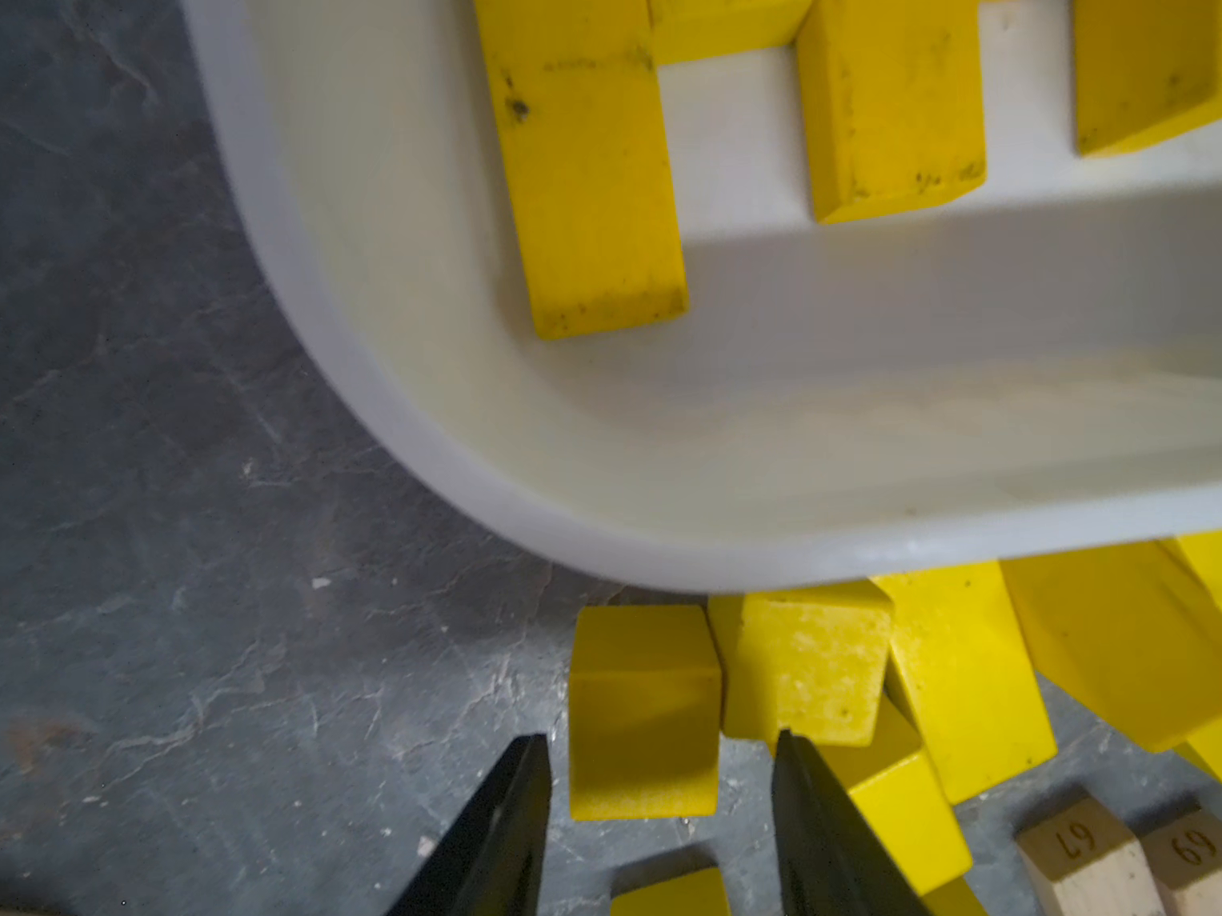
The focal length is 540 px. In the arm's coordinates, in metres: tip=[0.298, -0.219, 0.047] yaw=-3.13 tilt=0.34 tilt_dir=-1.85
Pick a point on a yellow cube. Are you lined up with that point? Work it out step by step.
Yellow cube: at (643, 714)
Going straight down, the gripper lands at: (652, 743)
Gap right in the image ~ -0.002 m
Gap up in the image ~ 0.006 m
Image right, in the arm's axes = (cos(yaw), sin(yaw)) = (cos(-3.13), sin(-3.13)) = (-1.000, -0.012)
Image up, in the arm's axes = (-sin(yaw), cos(yaw)) = (0.012, -1.000)
Move = gap right * image right + gap up * image up = -0.002 * (-1.000, -0.012) + 0.006 * (0.012, -1.000) = (0.002, -0.006) m
Target = tip + move = (0.298, -0.219) + (0.002, -0.006) = (0.300, -0.225) m
Length of the move = sqrt(0.002**2 + (-0.006)**2) = 0.006 m
Lined up (within 0.02 m)? 0.006 < 0.02, so yes
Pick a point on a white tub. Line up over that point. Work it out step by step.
White tub: at (462, 474)
Going straight down, the gripper lands at: (652, 743)
Gap right in the image ~ -0.023 m
Gap up in the image ~ 0.055 m
Image right, in the arm's axes = (cos(yaw), sin(yaw)) = (cos(-3.13), sin(-3.13)) = (-1.000, -0.012)
Image up, in the arm's axes = (-sin(yaw), cos(yaw)) = (0.012, -1.000)
Move = gap right * image right + gap up * image up = -0.023 * (-1.000, -0.012) + 0.055 * (0.012, -1.000) = (0.024, -0.055) m
Target = tip + move = (0.298, -0.219) + (0.024, -0.055) = (0.322, -0.274) m
Length of the move = sqrt(0.024**2 + (-0.055)**2) = 0.060 m
Lined up before moving (within 0.02 m)? 0.060 >= 0.02, so no
